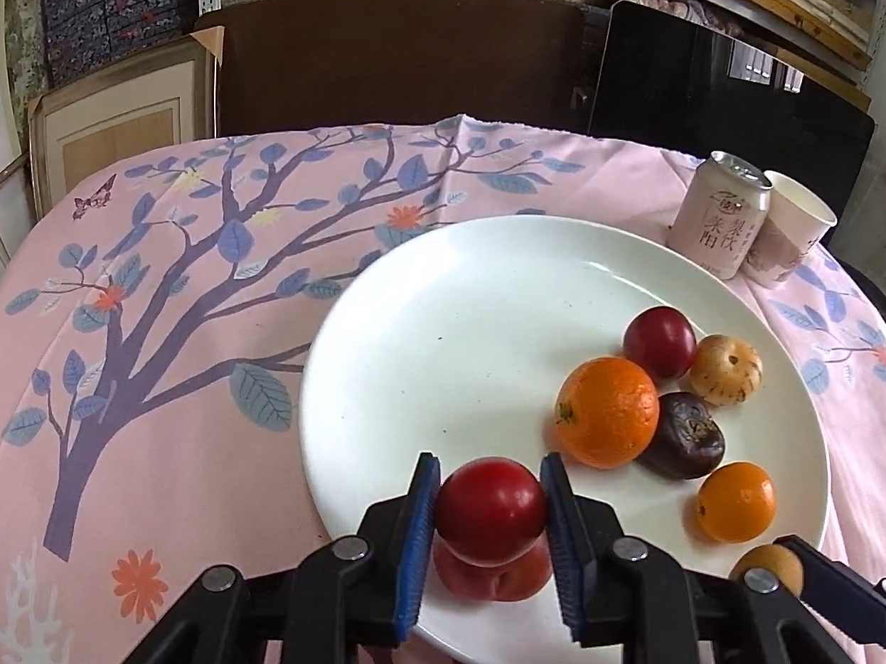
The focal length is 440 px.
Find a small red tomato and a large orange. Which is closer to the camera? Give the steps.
Small red tomato: pixel (658, 342), depth ≈ 20.4 cm
Large orange: pixel (607, 406), depth ≈ 16.2 cm
Compare the depths: 16.2 < 20.4
Closer to the camera: large orange
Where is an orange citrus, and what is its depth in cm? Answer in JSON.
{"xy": [737, 495], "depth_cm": 15.1}
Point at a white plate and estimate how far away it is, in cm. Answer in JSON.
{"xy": [449, 351], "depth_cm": 22.0}
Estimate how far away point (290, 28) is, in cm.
67.4
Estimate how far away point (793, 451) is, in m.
0.186
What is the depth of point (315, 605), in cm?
6.1
